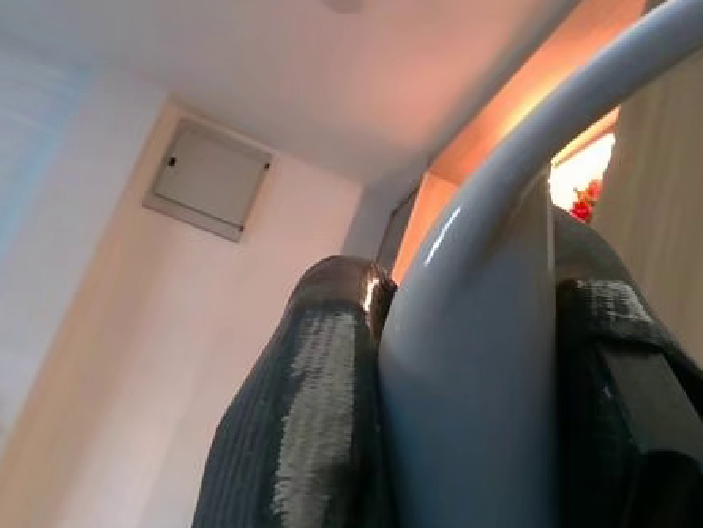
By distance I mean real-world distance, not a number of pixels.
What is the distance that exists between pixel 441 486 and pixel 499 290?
0.021m

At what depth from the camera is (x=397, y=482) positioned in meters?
0.066

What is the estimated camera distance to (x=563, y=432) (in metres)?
0.066

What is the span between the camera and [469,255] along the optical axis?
2.52 inches

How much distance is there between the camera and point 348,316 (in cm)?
7.7

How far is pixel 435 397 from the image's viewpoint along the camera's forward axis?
2.55 inches

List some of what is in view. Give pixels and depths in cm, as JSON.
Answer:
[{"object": "handle", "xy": [469, 389], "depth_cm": 6.4}]

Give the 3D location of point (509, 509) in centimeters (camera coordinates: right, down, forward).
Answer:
(1.6, 2.5, 6.5)

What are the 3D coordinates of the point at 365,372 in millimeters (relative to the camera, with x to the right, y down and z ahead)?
(2, 12, 70)

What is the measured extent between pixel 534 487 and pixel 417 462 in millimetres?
13

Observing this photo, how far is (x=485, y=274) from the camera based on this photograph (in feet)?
0.209

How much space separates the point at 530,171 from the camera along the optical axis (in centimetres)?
6.5

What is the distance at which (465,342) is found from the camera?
64 millimetres
